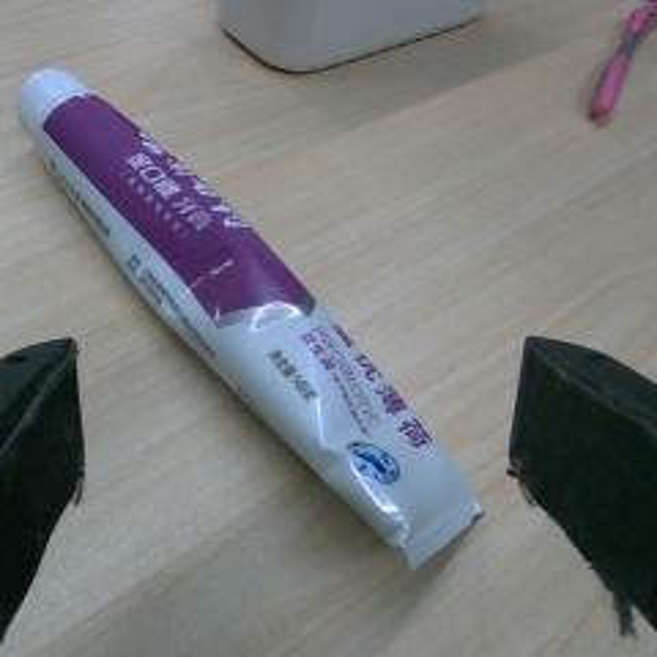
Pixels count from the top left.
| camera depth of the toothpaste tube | 6.4 inches |
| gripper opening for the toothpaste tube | 1.3 inches |
